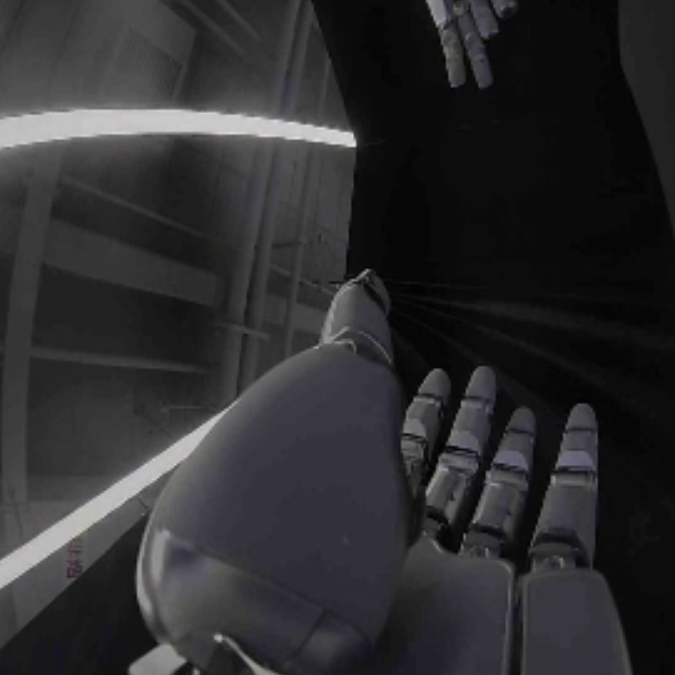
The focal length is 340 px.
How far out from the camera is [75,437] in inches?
70.00

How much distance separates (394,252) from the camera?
1442 mm

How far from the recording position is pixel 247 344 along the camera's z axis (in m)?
2.38

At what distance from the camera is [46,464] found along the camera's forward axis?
5.298ft

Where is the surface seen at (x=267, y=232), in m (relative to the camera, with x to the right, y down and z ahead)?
(-0.511, -0.612, 2.431)

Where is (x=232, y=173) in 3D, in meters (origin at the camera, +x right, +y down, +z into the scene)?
(-0.793, -0.995, 2.408)

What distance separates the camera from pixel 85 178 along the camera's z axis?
157.2cm

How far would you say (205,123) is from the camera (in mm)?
1522

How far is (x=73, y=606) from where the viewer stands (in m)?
0.61

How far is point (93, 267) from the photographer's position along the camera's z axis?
1578 millimetres

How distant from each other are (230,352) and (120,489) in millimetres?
1163

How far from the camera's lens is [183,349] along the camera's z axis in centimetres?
226.1

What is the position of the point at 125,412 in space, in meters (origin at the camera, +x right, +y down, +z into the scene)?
(-1.436, 0.413, 2.049)

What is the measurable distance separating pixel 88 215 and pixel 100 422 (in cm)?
105.8
